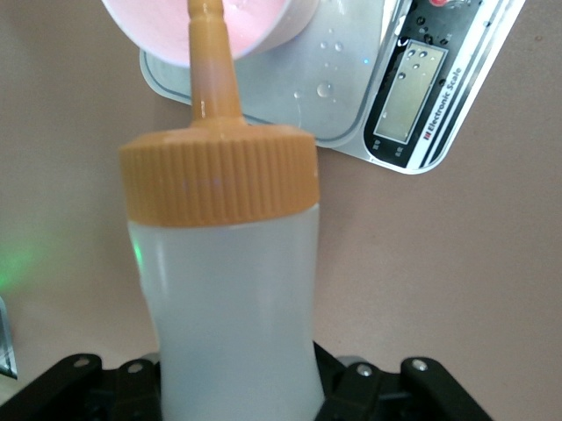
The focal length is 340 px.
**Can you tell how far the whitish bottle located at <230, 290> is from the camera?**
7.2 cm

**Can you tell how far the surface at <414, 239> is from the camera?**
25.2 cm

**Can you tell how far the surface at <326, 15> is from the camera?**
17.7 cm

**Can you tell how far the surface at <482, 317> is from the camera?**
26.4 cm

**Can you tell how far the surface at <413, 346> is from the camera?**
29.3 cm

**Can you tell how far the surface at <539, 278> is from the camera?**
23.9 cm

